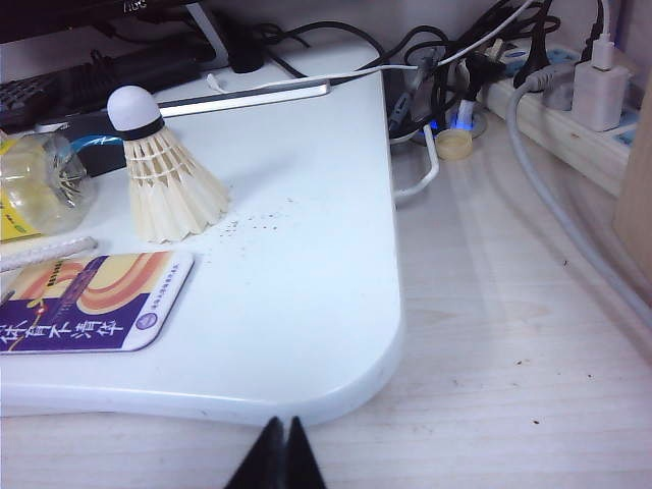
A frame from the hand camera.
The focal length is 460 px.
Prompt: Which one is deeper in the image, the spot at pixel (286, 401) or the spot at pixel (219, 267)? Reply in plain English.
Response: The more distant is the spot at pixel (219, 267).

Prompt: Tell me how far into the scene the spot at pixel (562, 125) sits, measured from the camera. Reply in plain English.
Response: Estimated at 14.1 inches.

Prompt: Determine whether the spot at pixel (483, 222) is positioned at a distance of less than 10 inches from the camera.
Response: No

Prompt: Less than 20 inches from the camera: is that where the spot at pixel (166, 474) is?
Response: Yes

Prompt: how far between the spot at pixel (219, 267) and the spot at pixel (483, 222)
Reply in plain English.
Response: ~7.4 inches

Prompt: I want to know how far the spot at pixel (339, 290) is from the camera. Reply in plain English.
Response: The depth is 8.8 inches.

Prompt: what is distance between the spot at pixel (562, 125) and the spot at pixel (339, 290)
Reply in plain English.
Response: Straight line: 9.7 inches.

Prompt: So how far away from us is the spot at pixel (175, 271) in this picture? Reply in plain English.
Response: Close to 9.9 inches.

